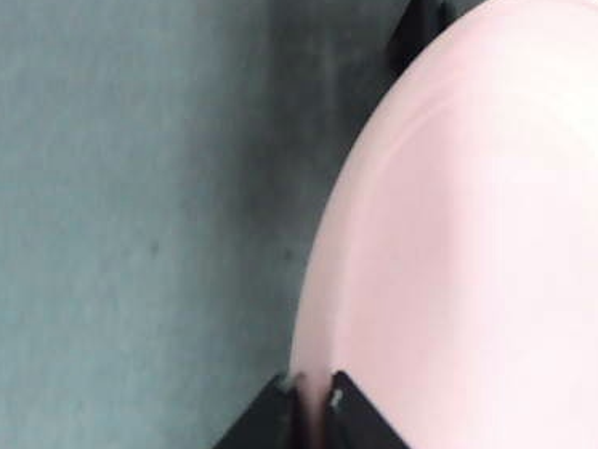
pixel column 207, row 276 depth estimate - 0.40 m.
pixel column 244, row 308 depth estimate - 0.40 m.
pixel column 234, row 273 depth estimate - 0.40 m.
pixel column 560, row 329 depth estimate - 0.21 m.
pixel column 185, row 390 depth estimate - 0.39 m.
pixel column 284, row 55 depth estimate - 0.42 m.
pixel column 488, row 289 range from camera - 0.19 m.
